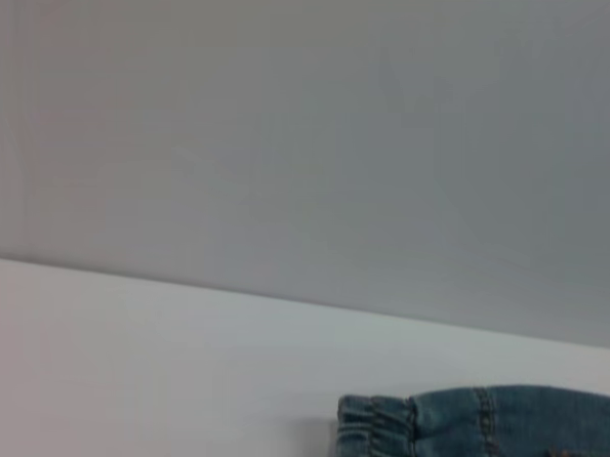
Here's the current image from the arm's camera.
### Can you tell if the waist near (380, 439) is more than 6 inches away from the camera? Return a boolean.
true

### Camera distance of the spot at pixel (189, 171) (inches)? Reply in plain English.
Roughly 17.1 inches.

### What's the distance to the spot at pixel (157, 43) from the camera position (inches)? Reply in plain English.
About 15.2 inches from the camera.

### closer one? the spot at pixel (446, 101) / the spot at pixel (425, 274)
Reply in plain English.
It looks like the spot at pixel (446, 101) is nearer.

### please estimate depth for the spot at pixel (441, 102)
Use inches. Reply in plain English.
The depth is 15.7 inches.

